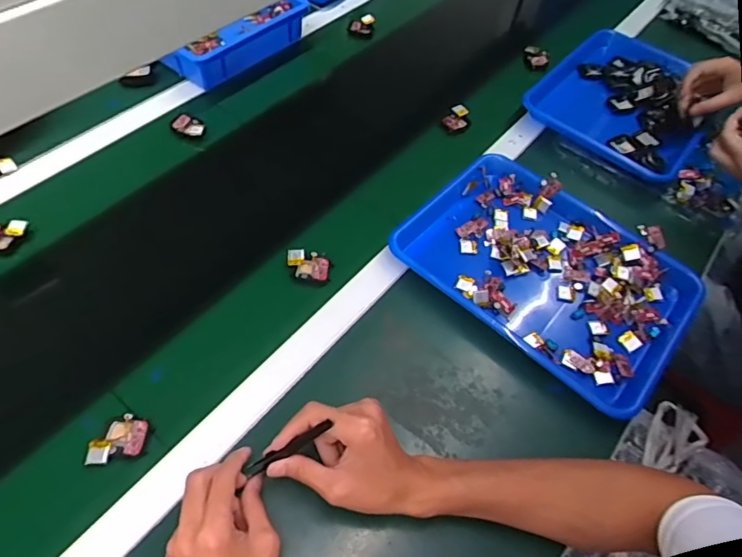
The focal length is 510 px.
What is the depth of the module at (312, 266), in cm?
61.9
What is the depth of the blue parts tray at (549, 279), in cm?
63.3
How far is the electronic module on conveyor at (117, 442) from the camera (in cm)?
48.6
